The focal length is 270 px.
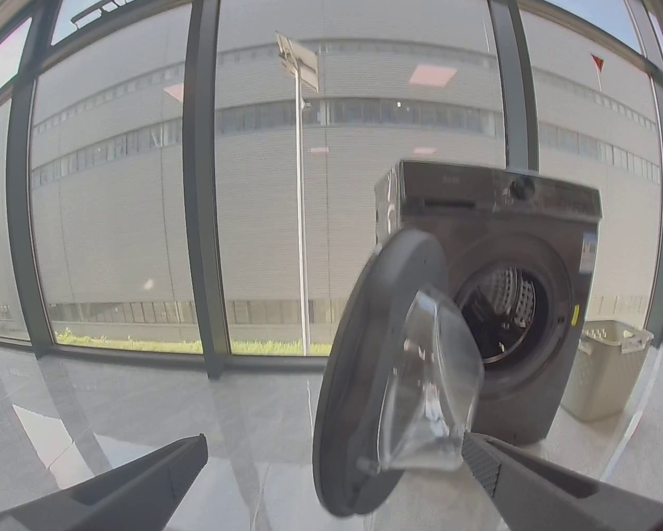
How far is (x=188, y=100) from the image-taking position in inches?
39.33

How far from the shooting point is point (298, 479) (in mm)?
629

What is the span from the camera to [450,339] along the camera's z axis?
34.6cm

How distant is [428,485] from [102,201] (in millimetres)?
1909

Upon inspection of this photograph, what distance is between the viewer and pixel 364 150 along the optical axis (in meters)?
1.16

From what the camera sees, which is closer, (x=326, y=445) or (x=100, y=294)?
(x=326, y=445)

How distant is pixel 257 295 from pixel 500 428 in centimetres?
113.2

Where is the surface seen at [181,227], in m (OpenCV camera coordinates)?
(-0.723, -0.197, 1.221)

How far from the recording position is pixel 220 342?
48.38 inches

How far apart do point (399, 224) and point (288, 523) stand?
0.77 meters

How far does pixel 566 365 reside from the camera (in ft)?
2.03

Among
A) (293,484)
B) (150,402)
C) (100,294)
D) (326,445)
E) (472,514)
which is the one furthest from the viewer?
(100,294)

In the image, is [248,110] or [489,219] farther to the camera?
[248,110]

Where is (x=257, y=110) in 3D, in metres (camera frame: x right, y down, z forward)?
(-0.330, -0.708, 1.143)

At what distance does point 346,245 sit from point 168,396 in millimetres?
1060

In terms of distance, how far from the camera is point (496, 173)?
1.811 feet

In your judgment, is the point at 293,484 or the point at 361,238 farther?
the point at 361,238

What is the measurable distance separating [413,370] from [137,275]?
1.50 m

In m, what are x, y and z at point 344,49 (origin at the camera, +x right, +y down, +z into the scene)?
(0.062, -0.995, 1.088)

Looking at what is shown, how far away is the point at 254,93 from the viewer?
1.13m

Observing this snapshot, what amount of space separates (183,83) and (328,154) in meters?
0.80

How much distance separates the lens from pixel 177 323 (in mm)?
1311

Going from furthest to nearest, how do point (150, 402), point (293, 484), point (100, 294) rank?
1. point (100, 294)
2. point (150, 402)
3. point (293, 484)
